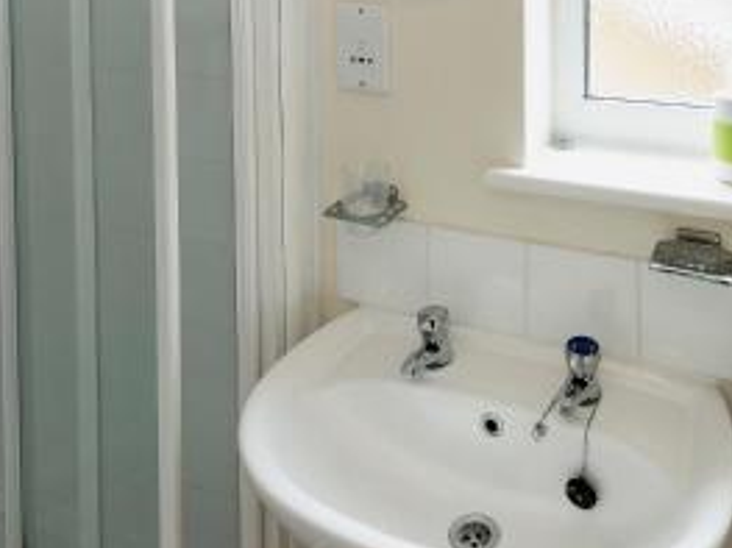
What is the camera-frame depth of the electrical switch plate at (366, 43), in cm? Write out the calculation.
Opposite edges: (362, 5), (362, 92)
Actual size across the view: about 12.8 cm
Size in the image = 92 - 5 = 87 px
Focal length: about 920 px
Depth = focal length * actual size / size in the image = 920 * 12.8 / 87 = 135.4 cm
